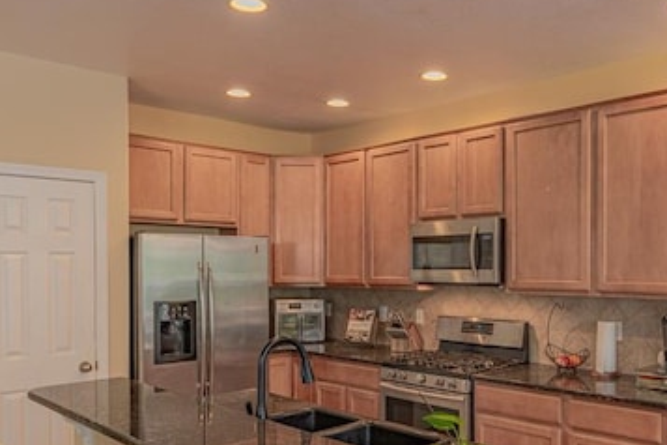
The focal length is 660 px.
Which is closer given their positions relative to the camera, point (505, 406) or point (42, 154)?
point (505, 406)

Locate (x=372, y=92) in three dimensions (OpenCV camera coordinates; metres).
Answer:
(0.28, -0.86, 4.51)

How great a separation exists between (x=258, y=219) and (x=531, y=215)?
229 cm

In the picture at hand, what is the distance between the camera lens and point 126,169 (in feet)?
14.5

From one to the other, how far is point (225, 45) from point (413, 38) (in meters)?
1.00

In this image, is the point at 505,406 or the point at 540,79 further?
the point at 540,79

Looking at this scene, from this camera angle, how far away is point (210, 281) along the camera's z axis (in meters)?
4.52

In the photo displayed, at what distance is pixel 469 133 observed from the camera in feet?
13.7

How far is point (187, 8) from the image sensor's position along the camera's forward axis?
10.4ft

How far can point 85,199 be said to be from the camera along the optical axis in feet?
14.0

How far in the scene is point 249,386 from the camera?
181 inches

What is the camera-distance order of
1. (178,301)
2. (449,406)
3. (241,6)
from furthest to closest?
(178,301) > (449,406) > (241,6)

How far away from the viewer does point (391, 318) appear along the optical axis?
509cm

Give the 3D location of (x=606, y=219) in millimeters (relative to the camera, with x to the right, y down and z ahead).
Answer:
(1442, -20, 3322)

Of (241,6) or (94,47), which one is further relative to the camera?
(94,47)

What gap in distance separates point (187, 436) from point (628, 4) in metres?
2.52

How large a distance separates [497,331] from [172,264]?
2.15 metres

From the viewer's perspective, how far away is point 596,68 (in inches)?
148

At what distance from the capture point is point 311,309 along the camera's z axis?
5.25 metres

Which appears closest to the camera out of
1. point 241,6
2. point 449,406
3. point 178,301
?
point 241,6

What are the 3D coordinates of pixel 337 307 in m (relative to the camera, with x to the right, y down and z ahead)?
(0.04, 0.73, 5.61)

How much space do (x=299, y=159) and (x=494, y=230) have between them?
1962 mm

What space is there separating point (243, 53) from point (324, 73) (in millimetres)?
539
